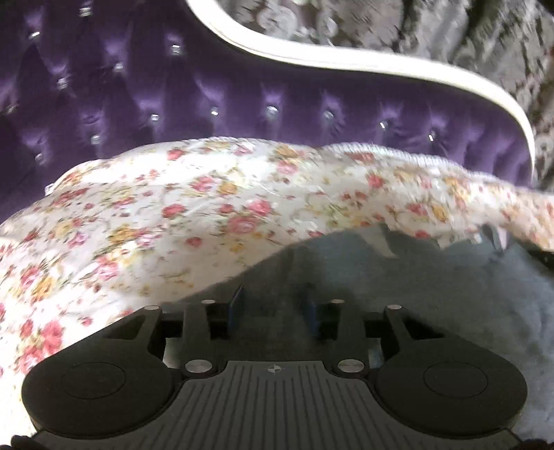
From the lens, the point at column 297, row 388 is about 5.1 cm away.
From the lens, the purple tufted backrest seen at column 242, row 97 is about 36.9 cm away.
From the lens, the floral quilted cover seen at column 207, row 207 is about 24.8 cm away.
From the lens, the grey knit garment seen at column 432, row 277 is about 18.3 cm away.
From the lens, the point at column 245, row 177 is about 28.7 cm away.
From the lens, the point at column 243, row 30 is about 33.4 cm away.
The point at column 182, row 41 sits 30.8 cm from the camera.
